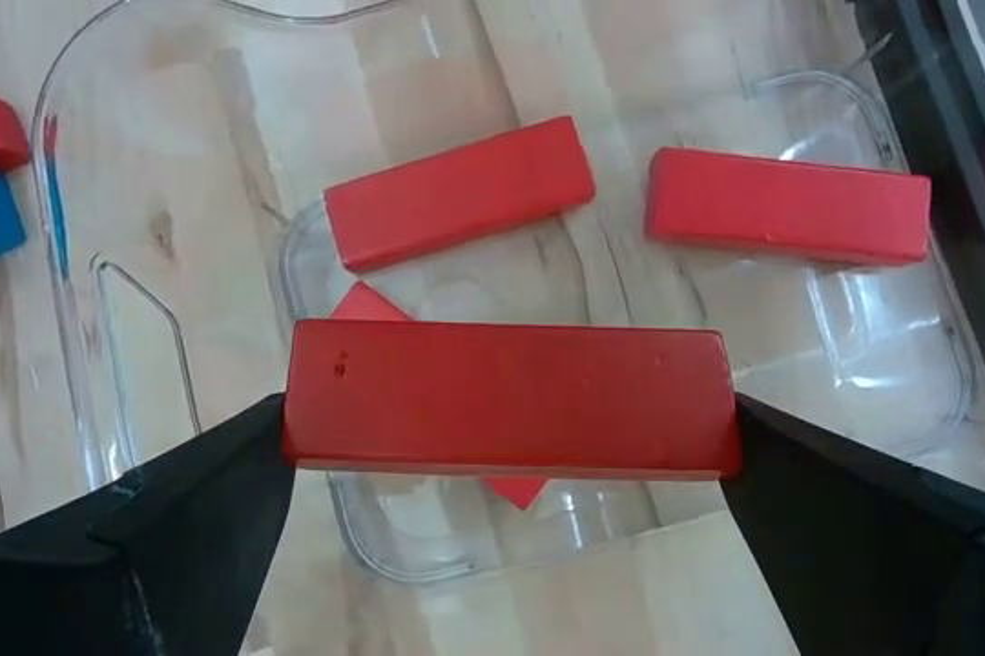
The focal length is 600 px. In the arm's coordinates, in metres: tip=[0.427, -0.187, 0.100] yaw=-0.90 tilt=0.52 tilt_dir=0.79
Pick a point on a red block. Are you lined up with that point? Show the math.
Red block: at (509, 399)
Where the gripper would land: (519, 423)
Error right in the picture ≈ -0.002 m
Error up in the picture ≈ 0.004 m
Picture right, in the arm's axes = (cos(yaw), sin(yaw)) = (cos(-0.90), sin(-0.90)) = (0.622, -0.783)
Picture up, in the arm's axes = (-sin(yaw), cos(yaw)) = (0.783, 0.622)
Move = error right · picture right + error up · picture up = -0.002 · (0.622, -0.783) + 0.004 · (0.783, 0.622) = (0.002, 0.004) m
New position = tip + move = (0.427, -0.187) + (0.002, 0.004) = (0.429, -0.183) m
Distance to move = √(0.002² + 0.004²) = 0.004 m
Lined up (within 0.02 m)? 0.004 < 0.02, so yes
